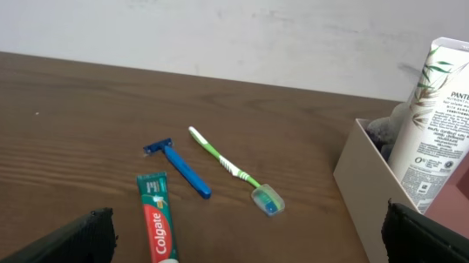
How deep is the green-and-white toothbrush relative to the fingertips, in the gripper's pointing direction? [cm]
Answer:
roughly 17.6 cm
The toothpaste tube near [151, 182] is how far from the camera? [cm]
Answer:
roughly 31.8 cm
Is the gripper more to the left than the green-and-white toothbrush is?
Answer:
yes
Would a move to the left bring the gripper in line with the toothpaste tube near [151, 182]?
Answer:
yes
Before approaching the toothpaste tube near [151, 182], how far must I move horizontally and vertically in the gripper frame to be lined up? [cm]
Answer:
left: 10.4 cm, then down: 13.0 cm
